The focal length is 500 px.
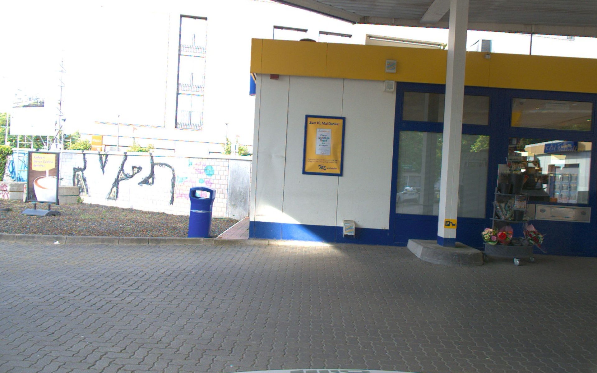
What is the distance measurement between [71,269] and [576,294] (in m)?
6.87

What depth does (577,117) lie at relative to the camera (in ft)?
40.4

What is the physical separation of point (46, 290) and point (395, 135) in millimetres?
6127

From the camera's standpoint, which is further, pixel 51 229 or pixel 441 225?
pixel 51 229

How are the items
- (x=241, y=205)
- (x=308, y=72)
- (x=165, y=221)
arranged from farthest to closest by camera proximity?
(x=241, y=205)
(x=165, y=221)
(x=308, y=72)

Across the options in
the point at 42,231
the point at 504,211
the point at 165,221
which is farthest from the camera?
the point at 165,221

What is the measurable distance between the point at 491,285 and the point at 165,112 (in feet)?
116

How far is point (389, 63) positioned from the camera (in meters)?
9.05

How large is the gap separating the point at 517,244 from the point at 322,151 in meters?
3.61

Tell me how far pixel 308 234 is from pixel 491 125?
387 centimetres

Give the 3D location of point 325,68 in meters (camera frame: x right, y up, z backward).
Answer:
(0.39, 1.98, -9.11)

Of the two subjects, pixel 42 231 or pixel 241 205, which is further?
pixel 241 205

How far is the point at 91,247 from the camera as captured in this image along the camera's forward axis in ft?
29.7

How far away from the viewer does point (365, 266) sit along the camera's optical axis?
25.0ft

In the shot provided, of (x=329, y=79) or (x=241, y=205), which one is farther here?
(x=241, y=205)

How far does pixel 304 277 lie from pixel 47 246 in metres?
5.09

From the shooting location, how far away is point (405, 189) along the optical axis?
931 centimetres

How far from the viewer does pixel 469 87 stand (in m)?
9.25

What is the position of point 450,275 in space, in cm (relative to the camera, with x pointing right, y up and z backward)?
(210, -125, -720)

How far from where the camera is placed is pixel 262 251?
857 centimetres

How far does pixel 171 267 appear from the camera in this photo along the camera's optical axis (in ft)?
24.2

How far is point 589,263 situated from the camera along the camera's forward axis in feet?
27.8

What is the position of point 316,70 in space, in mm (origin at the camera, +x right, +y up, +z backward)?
(243, 1945, -9089)
